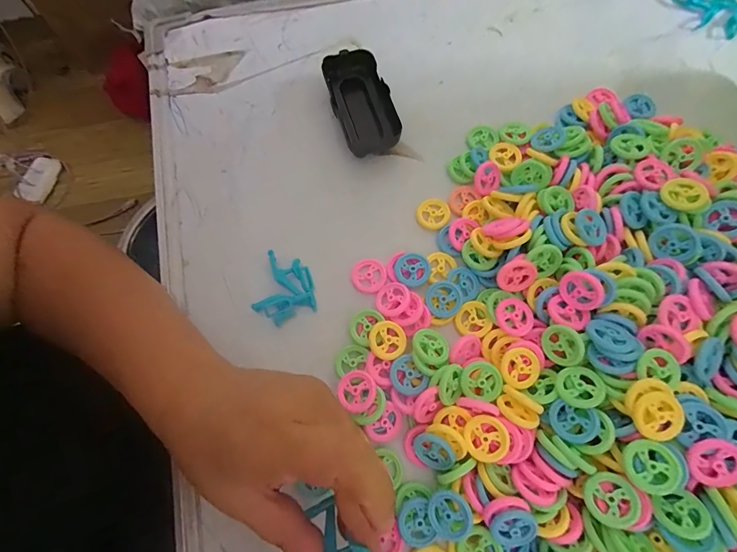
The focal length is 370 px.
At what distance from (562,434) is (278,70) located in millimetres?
420

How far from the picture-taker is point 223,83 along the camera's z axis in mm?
383

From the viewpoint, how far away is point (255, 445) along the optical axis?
0.570 ft

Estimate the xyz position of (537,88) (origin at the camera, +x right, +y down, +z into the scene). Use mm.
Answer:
(179, -198, 390)

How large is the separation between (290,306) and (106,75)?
1.195m

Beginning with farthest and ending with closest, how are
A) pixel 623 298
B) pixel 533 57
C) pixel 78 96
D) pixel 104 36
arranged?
1. pixel 78 96
2. pixel 104 36
3. pixel 533 57
4. pixel 623 298

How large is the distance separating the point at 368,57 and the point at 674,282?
32.5cm

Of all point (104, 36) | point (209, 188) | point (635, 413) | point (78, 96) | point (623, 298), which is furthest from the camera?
point (78, 96)

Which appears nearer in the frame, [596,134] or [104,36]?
[596,134]

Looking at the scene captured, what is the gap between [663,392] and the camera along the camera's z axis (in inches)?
9.08

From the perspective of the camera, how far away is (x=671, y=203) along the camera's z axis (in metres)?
0.287

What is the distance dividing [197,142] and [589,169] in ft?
1.181

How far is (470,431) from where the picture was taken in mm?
257

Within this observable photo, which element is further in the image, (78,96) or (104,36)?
(78,96)

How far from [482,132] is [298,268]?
219mm

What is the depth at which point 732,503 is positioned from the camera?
22.7cm

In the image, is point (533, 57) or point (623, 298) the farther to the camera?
point (533, 57)

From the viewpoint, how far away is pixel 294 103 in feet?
1.230

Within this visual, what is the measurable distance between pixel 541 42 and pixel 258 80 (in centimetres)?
30.7

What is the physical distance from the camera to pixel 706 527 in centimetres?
21.6

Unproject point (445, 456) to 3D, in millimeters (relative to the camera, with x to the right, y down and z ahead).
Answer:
(54, 127, 260)

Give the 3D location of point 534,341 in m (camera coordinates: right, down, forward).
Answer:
(0.126, 0.049, 0.280)

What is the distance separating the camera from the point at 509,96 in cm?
38.6
